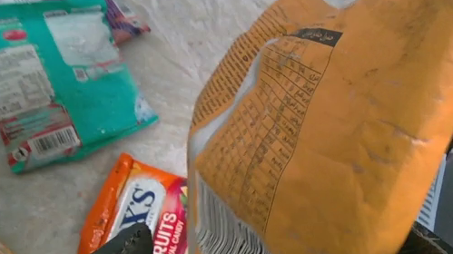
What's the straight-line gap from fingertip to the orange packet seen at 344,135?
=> It's 4.2 centimetres.
